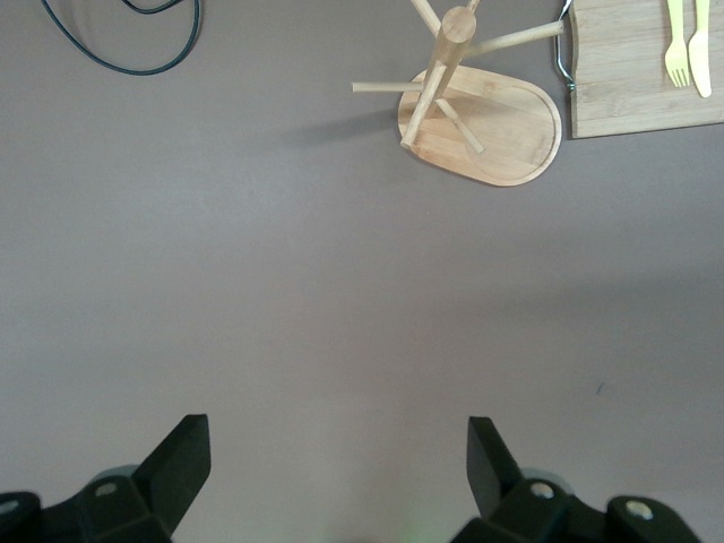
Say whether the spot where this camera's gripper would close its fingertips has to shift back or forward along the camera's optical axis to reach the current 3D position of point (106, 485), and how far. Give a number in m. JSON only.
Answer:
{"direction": "back", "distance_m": 0.057}

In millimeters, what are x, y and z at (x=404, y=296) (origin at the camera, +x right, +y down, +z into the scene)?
(56, 30, 632)

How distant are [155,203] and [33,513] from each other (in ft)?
1.95

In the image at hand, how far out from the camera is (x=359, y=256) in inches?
24.66

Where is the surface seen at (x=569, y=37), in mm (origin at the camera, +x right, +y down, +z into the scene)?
(265, -310, 564)

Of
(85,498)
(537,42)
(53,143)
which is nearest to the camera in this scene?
(85,498)

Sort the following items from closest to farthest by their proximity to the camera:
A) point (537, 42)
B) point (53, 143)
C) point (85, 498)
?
point (85, 498) < point (537, 42) < point (53, 143)

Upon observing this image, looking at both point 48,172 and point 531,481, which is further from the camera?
point 48,172

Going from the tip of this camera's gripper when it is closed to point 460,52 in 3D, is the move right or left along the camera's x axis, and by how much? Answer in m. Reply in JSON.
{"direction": "right", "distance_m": 0.083}

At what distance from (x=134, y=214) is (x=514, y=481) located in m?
0.66

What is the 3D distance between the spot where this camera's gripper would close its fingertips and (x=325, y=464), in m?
0.57

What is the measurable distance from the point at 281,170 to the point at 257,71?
0.14m

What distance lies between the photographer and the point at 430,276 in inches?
24.65

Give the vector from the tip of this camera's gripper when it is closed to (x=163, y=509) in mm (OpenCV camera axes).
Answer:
(-45, 1, -46)

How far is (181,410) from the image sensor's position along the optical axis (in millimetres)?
678

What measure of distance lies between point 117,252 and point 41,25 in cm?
32.2

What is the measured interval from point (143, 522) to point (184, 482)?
4.5 cm

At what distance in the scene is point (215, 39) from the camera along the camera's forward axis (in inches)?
23.20

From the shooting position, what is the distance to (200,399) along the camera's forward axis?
0.67 metres

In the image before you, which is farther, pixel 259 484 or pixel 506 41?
pixel 259 484

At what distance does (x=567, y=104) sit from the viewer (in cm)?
57.9

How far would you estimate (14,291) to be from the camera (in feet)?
2.16

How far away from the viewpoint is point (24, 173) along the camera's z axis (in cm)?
63.1

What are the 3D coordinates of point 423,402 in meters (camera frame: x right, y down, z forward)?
(0.087, 0.188, 0.656)

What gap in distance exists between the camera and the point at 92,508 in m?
0.10

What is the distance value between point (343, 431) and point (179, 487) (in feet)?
1.87

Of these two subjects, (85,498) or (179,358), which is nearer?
(85,498)
